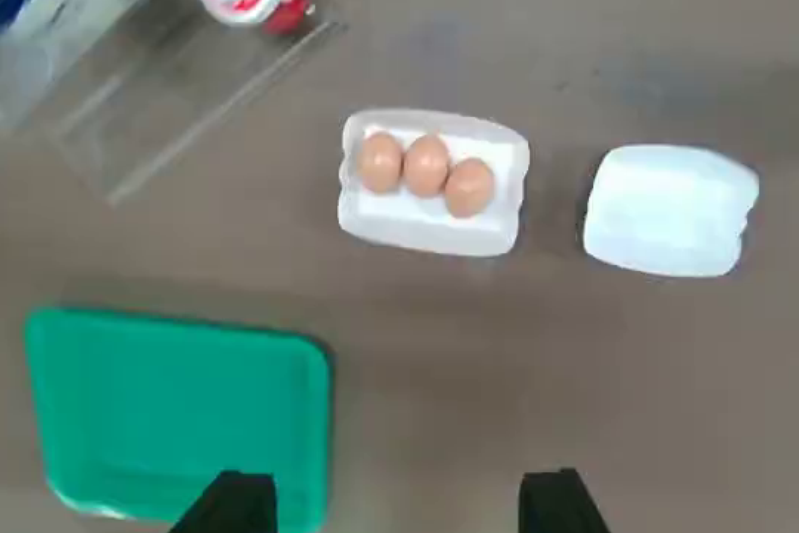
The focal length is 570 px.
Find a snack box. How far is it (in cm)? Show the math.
Location: (669, 210)
Endpoints: (588, 192), (746, 226)
Apparent size = sqrt((746 - 588)**2 + (226 - 192)**2) = 162 px
Real size ~ 15.7 cm
Distance from the camera = focal length * real size / apparent size = 570 * 15.7 / 162 = 55.2 cm
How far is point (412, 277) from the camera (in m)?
0.597
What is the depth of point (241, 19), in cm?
41.6
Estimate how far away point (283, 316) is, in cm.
61.9
